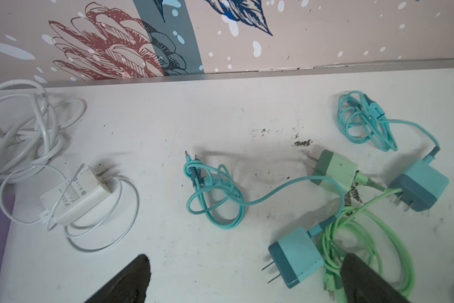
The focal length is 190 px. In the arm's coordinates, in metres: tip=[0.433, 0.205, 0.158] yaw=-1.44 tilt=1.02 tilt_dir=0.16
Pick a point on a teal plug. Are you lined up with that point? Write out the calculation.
Teal plug: pixel (422, 182)
Going straight down, the gripper lands at: (252, 273)
Offset right in the image ≈ 0.201 m
Offset up in the image ≈ 0.082 m
Image right, in the arm's axes = (cos(yaw), sin(yaw)) = (cos(-1.44), sin(-1.44)) = (0.130, -0.991)
Image up, in the arm's axes = (-sin(yaw), cos(yaw)) = (0.991, 0.130)
Move = offset right × image right + offset up × image up = 0.201 × (0.130, -0.991) + 0.082 × (0.991, 0.130) = (0.107, -0.189) m
New position = tip + move = (0.433, 0.205) + (0.107, -0.189) = (0.540, 0.016) m
Distance to move = √(0.107² + (-0.189)²) = 0.217 m
Lined up (within 0.02 m)? 0.217 ≥ 0.02, so no
